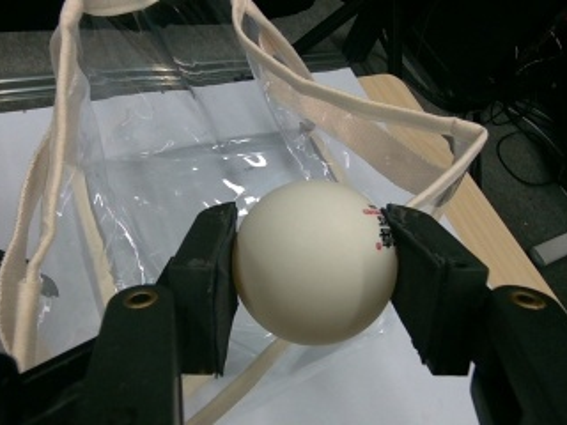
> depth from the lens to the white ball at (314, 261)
82 millimetres
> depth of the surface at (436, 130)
198 millimetres
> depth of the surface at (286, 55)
276 millimetres
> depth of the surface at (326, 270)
81 millimetres
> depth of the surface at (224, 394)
131 millimetres
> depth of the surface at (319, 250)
82 millimetres
